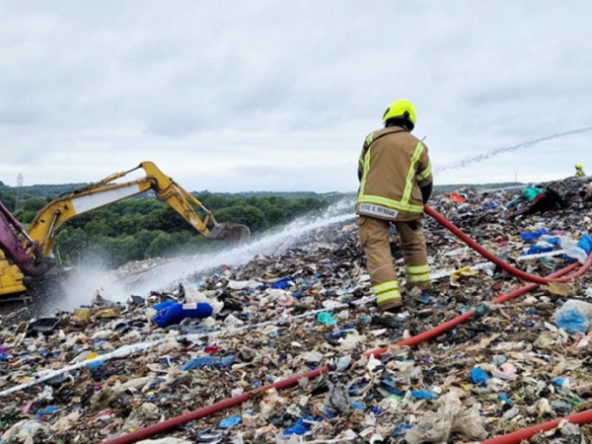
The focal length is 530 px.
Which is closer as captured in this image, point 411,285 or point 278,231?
point 411,285

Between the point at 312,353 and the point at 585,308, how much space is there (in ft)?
6.48

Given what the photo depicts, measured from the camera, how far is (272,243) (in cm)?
1249

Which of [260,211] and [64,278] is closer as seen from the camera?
[64,278]

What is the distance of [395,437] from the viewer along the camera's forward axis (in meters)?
2.47

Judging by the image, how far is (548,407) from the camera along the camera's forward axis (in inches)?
100.0

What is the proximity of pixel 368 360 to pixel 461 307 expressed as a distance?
4.63 ft

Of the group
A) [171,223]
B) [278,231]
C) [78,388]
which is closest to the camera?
[78,388]

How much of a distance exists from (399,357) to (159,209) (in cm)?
4004

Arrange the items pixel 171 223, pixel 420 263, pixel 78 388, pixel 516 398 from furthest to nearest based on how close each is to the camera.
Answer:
pixel 171 223 → pixel 420 263 → pixel 78 388 → pixel 516 398

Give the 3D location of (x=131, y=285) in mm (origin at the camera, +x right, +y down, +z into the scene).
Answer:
(-3569, 1383, 11586)

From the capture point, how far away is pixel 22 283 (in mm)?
8820

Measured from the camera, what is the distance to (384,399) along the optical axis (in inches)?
114

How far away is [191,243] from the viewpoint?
3114cm

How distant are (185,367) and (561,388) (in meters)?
2.51

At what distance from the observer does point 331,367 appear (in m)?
3.39

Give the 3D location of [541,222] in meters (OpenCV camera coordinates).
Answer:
(4.07, 0.01, 8.86)

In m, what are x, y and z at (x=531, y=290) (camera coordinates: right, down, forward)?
(2.01, 0.59, 4.55)

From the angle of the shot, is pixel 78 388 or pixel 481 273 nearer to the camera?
pixel 78 388

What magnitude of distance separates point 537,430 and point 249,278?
5848 mm

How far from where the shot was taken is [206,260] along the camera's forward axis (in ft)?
41.1

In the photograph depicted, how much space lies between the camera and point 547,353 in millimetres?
3316

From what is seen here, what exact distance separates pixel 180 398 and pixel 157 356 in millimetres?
1028
